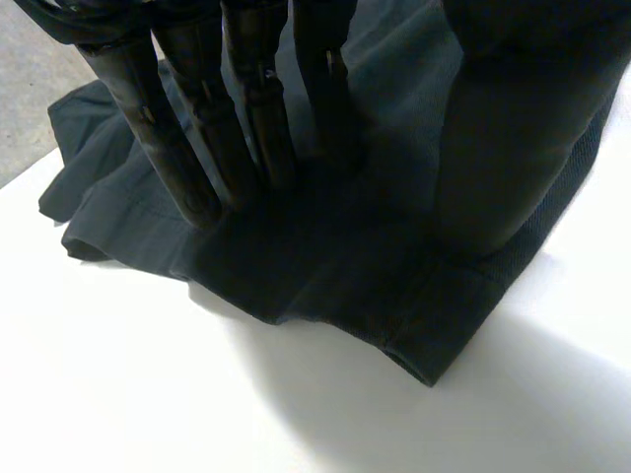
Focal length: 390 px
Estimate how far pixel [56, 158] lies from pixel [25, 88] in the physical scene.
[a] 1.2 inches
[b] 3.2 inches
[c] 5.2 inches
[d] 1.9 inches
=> c
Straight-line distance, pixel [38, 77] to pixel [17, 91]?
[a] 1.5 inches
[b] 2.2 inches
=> a
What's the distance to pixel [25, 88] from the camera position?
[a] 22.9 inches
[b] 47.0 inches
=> a
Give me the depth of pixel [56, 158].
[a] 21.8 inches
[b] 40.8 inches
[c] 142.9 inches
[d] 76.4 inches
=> a
